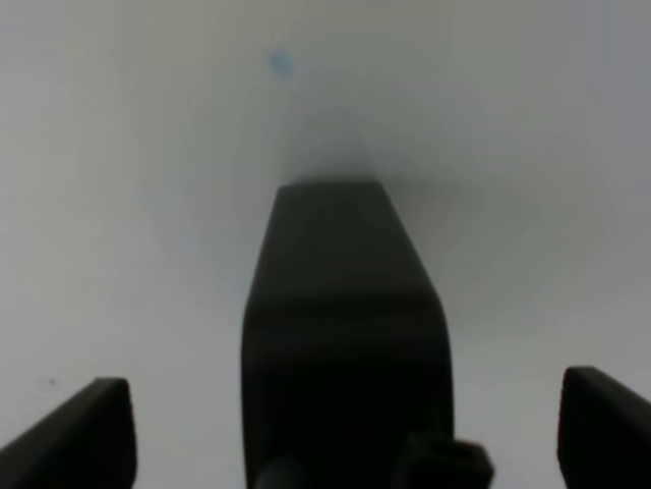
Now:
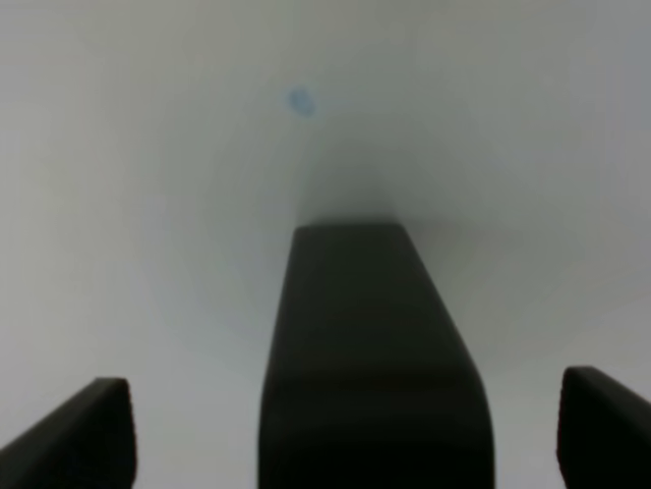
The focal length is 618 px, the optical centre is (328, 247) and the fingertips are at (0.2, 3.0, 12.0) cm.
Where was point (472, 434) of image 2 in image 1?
[430, 348]
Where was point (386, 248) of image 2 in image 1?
[364, 203]
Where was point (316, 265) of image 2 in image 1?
[296, 220]
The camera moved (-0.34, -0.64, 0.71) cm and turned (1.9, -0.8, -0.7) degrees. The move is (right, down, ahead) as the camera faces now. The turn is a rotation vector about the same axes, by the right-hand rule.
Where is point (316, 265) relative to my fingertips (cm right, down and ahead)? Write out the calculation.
In image 1: (296, 220)
Lens distortion: small
Without the rotation = (296, 220) rotated by (-1.9, 0.8, 0.7) degrees = (305, 240)
Parallax in y = 240 - 265 = -25 px
Pixels from centre = 240 - 247 = -7 px
Depth = (focal length · move down - pixels from centre · move ahead) / parallax = (618 · (-0.64) - (-7) · 0.71) / (-25) = (-395.52 - (-4.97)) / (-25) = -390.55 / (-25) = 15.6 cm
Right of the camera = (x - centre x) · depth / focal length = (316 - 328) · 15.6 / 618 = -0.3 cm
Down from the camera = (y - centre y) · depth / focal length = (265 - 247) · 15.6 / 618 = 0.5 cm
Offset = (right, down, depth) - fingertips = (-0.3, 0.5, 15.6) - (0.2, 3.0, 12.0) = (-0.5, -2.5, 3.6) cm
Between the fingers? no
